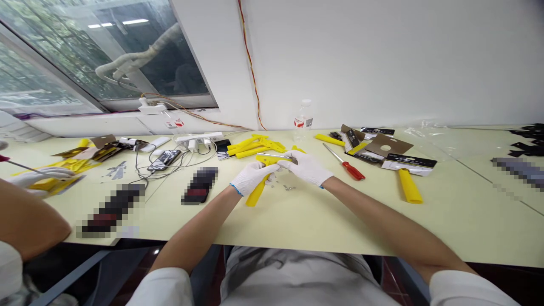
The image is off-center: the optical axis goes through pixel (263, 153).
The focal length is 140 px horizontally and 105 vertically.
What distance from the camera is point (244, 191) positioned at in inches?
12.72

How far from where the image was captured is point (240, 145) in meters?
0.558

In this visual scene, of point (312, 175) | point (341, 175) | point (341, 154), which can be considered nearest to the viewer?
point (312, 175)

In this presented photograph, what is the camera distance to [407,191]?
37.0 centimetres

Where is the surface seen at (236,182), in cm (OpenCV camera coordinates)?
(-6.3, 9.0, 31.7)

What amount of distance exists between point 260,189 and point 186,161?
14.98 inches

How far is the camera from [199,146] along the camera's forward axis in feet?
2.070

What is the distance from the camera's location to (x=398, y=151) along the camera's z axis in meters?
0.502

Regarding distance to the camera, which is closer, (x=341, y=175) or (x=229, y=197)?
(x=229, y=197)

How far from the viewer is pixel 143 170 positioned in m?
0.531

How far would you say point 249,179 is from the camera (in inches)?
12.36

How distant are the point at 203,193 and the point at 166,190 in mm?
130

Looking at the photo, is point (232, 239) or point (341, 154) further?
point (341, 154)

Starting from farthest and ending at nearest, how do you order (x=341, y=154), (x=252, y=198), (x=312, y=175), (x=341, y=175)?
(x=341, y=154), (x=341, y=175), (x=252, y=198), (x=312, y=175)

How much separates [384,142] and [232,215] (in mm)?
649

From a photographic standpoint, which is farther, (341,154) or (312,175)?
(341,154)

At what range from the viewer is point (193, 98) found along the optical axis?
714 millimetres

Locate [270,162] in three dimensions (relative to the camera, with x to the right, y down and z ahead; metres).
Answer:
(0.019, 0.030, 0.365)

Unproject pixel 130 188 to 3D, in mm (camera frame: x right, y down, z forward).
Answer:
(-442, 154, 450)

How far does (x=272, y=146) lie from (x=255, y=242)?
0.411m

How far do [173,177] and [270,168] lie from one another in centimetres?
38.4

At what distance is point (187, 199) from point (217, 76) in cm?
57.8

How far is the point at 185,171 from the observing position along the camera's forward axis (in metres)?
0.515
